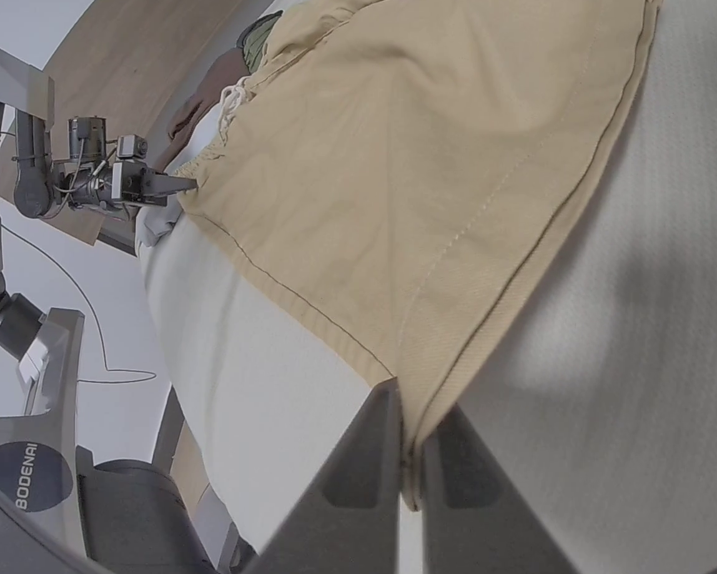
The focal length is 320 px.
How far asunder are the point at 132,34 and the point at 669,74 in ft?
4.020

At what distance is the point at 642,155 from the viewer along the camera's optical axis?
0.073 m

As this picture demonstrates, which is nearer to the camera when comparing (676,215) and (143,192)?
(676,215)

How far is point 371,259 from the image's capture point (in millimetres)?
143

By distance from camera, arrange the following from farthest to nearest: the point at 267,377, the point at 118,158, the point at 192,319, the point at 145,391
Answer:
the point at 145,391 > the point at 118,158 > the point at 192,319 > the point at 267,377

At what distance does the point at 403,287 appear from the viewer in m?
0.118

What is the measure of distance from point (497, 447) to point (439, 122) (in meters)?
0.131

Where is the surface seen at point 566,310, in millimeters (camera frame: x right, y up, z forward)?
(61, -9, 86)

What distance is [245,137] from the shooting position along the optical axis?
12.19 inches

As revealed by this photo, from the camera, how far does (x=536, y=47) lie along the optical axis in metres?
0.099

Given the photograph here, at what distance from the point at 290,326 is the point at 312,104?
16.9 centimetres

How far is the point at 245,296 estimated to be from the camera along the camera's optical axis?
231mm

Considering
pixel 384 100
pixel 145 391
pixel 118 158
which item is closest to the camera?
pixel 384 100

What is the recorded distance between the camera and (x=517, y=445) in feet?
0.289

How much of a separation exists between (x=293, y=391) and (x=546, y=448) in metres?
0.120

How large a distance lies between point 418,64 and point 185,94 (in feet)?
3.374

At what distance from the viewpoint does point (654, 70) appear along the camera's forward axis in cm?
6.8

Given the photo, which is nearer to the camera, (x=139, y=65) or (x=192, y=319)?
(x=192, y=319)

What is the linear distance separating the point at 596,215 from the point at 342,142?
148 mm

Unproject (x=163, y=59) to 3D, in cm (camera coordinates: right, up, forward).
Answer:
(-63.5, 65.4, 77.6)

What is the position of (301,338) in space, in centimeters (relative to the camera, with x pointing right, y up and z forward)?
(-2.9, -2.7, 17.2)

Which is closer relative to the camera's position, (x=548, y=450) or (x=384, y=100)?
(x=548, y=450)

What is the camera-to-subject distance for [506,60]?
4.25 inches
